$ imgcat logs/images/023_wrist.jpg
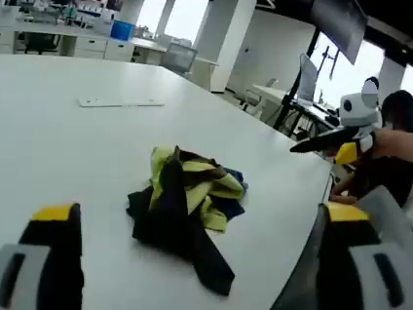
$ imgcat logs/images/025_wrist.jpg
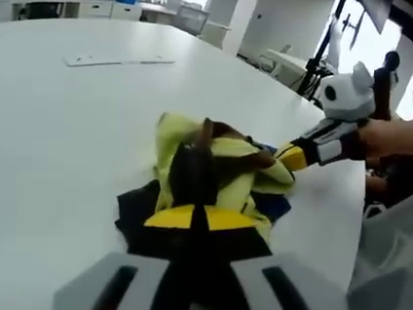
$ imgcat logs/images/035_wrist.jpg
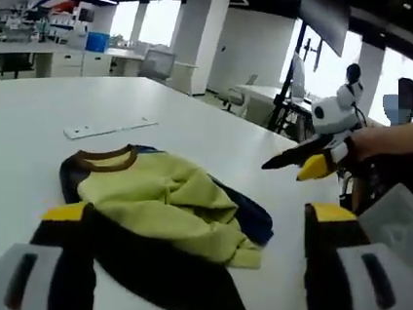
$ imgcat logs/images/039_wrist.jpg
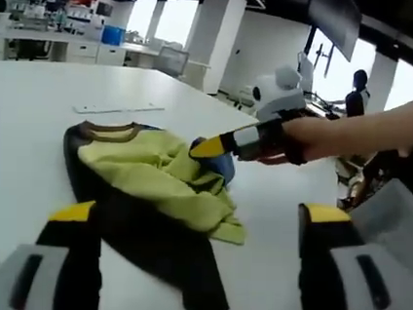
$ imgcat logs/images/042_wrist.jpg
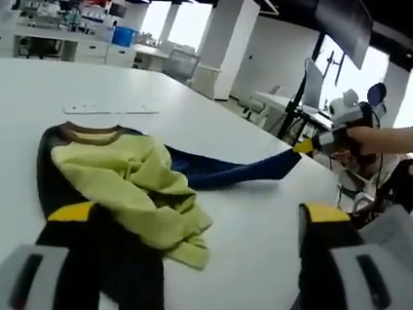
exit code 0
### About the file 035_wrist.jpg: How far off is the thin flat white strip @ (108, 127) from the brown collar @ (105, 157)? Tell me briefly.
Estimated: 15.6 cm.

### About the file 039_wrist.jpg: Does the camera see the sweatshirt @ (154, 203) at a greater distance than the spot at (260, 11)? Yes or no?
no

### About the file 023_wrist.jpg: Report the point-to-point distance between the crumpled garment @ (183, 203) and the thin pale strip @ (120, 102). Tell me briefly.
Approximately 45.4 cm.

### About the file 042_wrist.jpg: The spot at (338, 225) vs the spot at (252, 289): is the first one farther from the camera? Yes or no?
no

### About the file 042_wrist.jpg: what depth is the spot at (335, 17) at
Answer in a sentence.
Its depth is about 62.0 cm.

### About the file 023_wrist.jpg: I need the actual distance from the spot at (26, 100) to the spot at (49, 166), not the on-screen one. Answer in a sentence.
I get 27.6 cm.

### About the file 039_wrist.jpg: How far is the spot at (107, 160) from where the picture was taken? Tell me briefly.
Depth: 27.1 cm.

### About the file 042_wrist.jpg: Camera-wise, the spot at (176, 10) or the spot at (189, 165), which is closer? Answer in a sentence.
The spot at (189, 165) is the nearer one.

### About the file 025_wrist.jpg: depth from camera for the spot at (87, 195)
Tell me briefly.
Depth: 16.6 cm.

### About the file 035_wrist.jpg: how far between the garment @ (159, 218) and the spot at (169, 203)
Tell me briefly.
Looks like 4.3 cm.

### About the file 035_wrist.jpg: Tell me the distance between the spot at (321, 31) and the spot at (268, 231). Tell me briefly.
Best guess: 93.5 cm.

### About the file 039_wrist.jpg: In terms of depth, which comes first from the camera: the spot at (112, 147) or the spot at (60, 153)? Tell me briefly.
Should be the spot at (60, 153).

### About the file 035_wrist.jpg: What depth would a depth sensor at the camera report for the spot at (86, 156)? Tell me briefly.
Estimated at 34.6 cm.

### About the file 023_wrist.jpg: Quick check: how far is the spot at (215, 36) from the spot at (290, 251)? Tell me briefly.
Somewhere around 463.8 cm.

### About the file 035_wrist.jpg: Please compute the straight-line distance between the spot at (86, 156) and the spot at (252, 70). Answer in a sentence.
The distance is about 508.4 cm.

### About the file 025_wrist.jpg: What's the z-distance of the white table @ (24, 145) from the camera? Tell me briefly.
16.3 cm or so.

